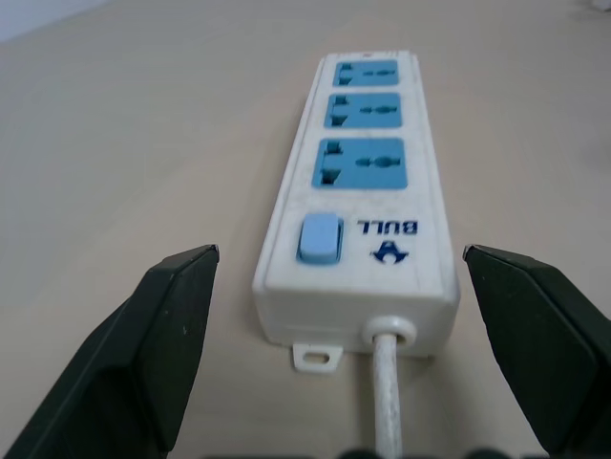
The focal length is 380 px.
From where the picture was taken, pixel (320, 217) is about 11.4 cm away.
The camera sees pixel (268, 131) at a depth of 21.6 cm.
The distance of pixel (398, 77) from pixel (320, 217) is about 10.7 cm.
